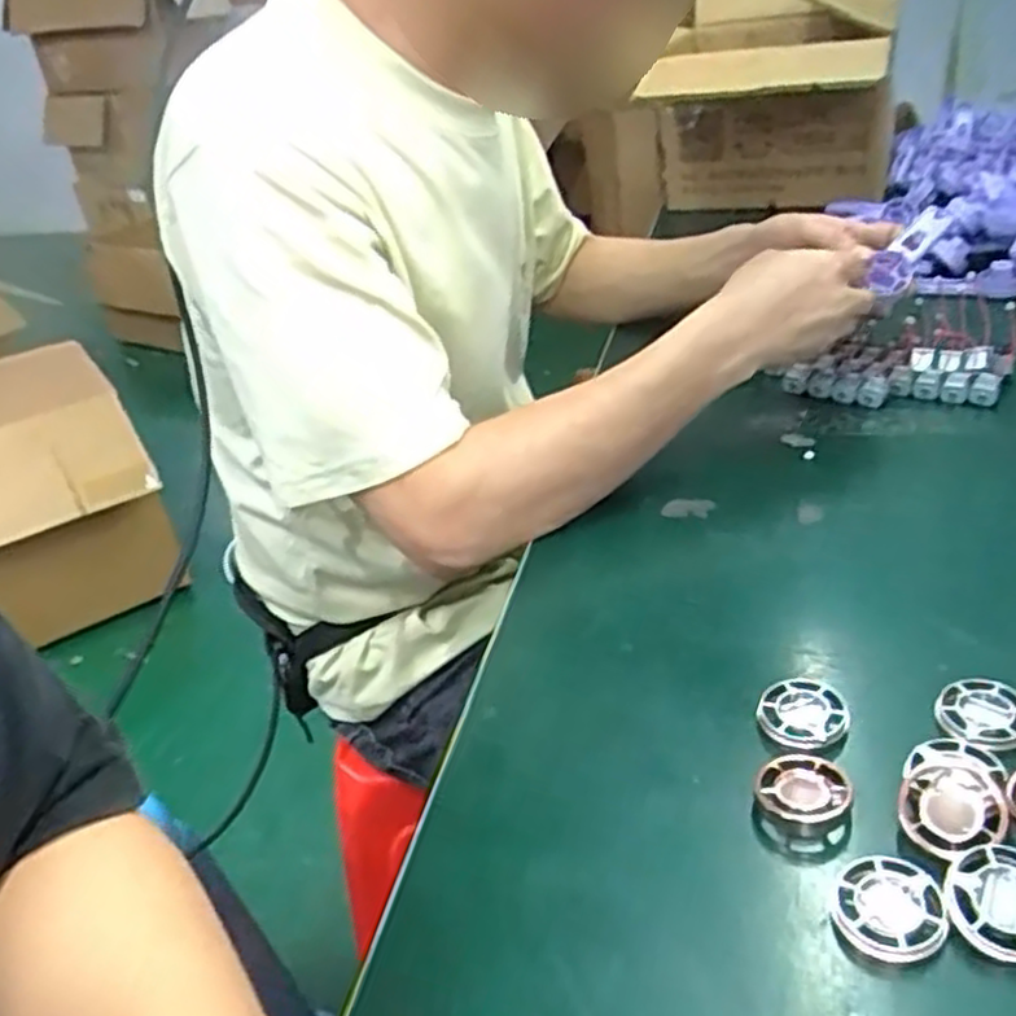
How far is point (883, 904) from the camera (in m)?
0.33
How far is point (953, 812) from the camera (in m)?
0.35
